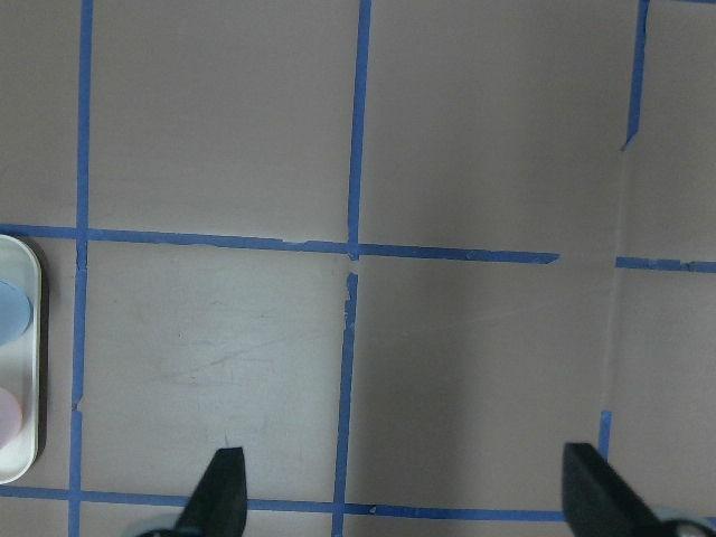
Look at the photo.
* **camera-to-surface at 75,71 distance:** 17.8 in
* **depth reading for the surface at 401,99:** 18.0 in
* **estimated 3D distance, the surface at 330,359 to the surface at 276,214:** 5.5 in
